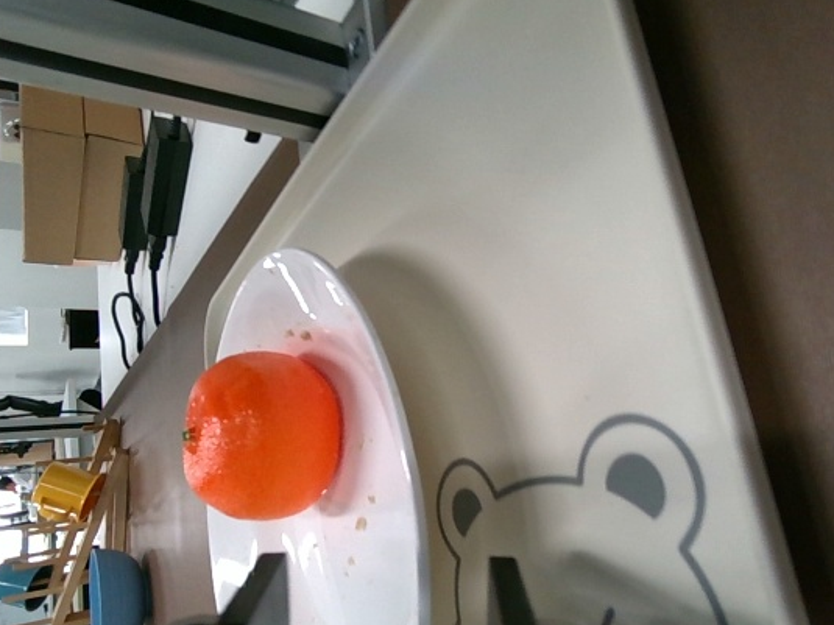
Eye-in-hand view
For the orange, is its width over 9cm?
no
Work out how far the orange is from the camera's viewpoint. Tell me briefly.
Estimated at 24.3cm.
